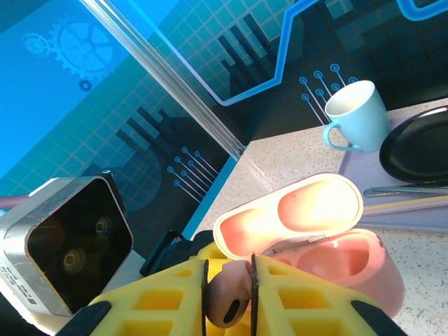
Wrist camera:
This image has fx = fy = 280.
After a horizontal flip of the picture, would the pale-blue mug sit further to the left or right than the salmon-pink earbud @ x=225, y=297?

left

Would a left-to-right scan of this photo reach the salmon-pink earbud @ x=225, y=297 before the pale-blue mug?

yes

Judging sizes from this photo as if everything were the same distance away, would you underestimate or overestimate the size of the salmon-pink earbud @ x=225, y=297 relative to the pale-blue mug?

overestimate

If a point cloud filter discards everything beyond a cutoff distance, which of the pale-blue mug or the salmon-pink earbud @ x=225, y=297 could survive while the other is cut?

the salmon-pink earbud

Nudging the black plate @ x=420, y=143 so it sits further from the image's vertical centre line means moving it which way, right or left?

right

Moving the black plate @ x=420, y=143 away from the photo's centre by pulling: which side is the puller on, right or left?

right

